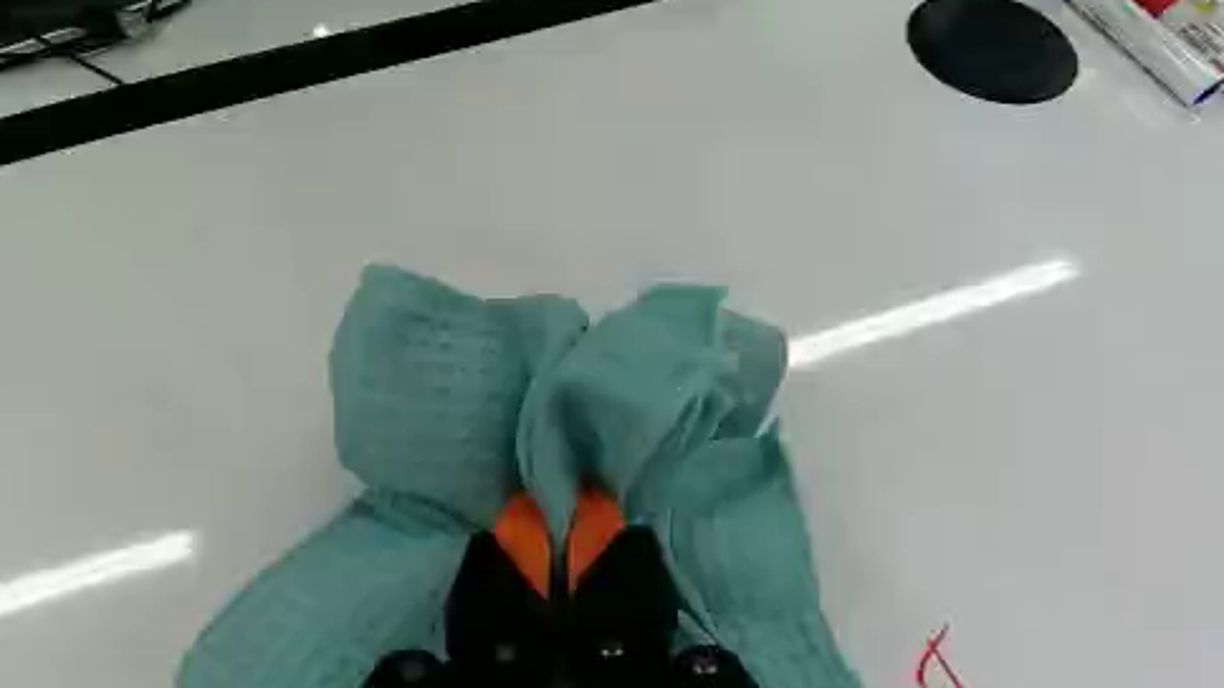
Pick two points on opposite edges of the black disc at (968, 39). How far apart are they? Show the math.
Physical size ~ 9.1 cm
Edge pixels: (908, 19), (1075, 75)
Size in pixels = sqrt((1075 - 908)**2 + (75 - 19)**2) = 176 px
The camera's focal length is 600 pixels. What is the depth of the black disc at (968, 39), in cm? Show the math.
Distance = focal length * physical size / size in pixels = 600 * 9.1 / 176 = 31.0 cm
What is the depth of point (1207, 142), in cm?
29.4
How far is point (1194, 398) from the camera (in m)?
0.24
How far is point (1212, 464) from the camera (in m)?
0.23
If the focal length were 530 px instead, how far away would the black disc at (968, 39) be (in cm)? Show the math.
Distance = focal length * physical size / size in pixels = 530 * 9.1 / 176 = 27.4 cm
